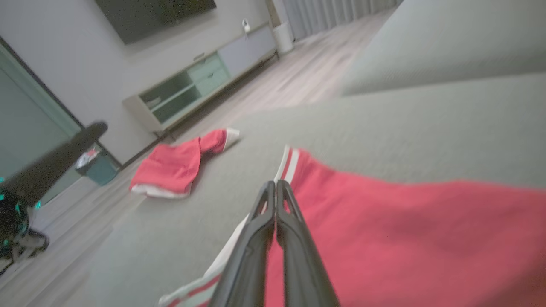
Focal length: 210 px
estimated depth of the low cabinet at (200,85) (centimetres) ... 214.8
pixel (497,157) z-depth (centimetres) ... 15.2
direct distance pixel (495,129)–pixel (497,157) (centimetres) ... 4.0
